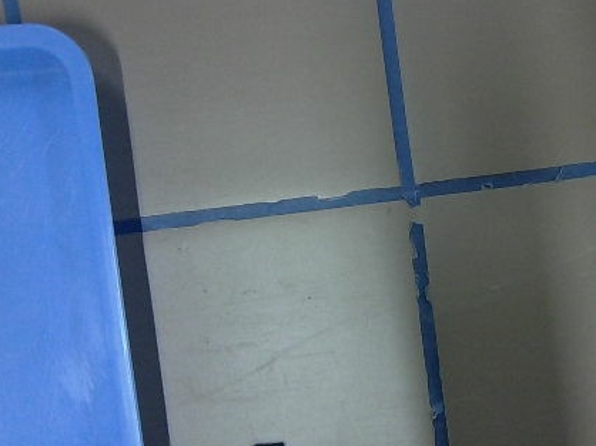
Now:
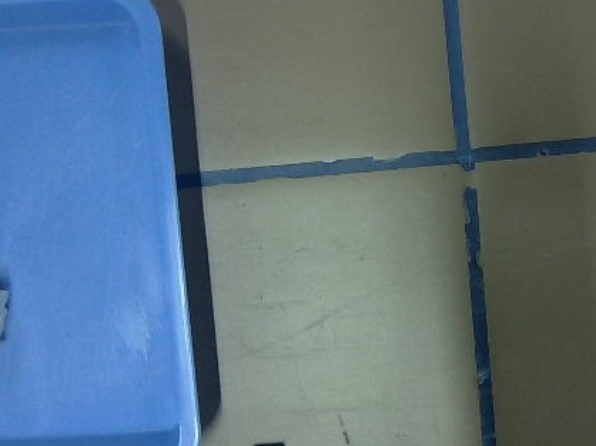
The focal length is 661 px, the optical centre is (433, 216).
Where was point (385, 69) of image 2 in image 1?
[326, 107]
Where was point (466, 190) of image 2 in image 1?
[413, 225]
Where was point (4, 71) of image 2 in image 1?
out of view
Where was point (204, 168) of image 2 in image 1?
[145, 214]
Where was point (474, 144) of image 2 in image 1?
[418, 179]
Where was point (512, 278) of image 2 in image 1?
[462, 311]
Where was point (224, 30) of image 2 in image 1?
[160, 73]
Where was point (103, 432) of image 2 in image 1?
out of view
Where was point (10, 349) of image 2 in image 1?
out of view
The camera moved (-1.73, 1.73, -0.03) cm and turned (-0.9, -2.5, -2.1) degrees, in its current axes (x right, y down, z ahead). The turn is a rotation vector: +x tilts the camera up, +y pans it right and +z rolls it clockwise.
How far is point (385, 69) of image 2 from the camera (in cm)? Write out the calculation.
Match in image 1: (326, 107)
Lens distortion: small
Without the rotation = (326, 107) rotated by (0.9, 2.5, 2.1) degrees = (359, 94)
Parallax in x = 359 - 385 = -26 px
Pixels from centre = 359 - 433 = -74 px
Depth = (focal length * move right - pixels from centre * move ahead) / parallax = (661 * (-1.73) - (-74) * (-0.03)) / (-26) = (-1143.53 - 2.22) / (-26) = -1145.75 / (-26) = 44.1 cm
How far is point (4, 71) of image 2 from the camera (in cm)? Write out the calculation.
Match in image 1: out of view, so can't triangulate
Depth ≈ 44.2 cm
